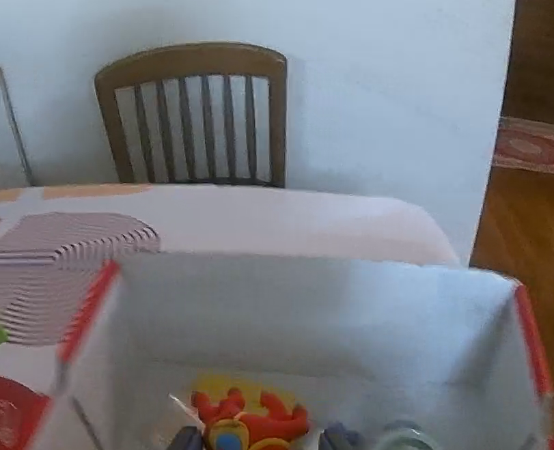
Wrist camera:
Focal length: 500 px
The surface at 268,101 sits 1185 mm from the camera.
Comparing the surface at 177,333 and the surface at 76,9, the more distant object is the surface at 76,9.
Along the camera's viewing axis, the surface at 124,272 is 341 mm out.
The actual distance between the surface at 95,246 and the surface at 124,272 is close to 181 mm.
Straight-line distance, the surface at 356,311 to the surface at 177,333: 133 mm.
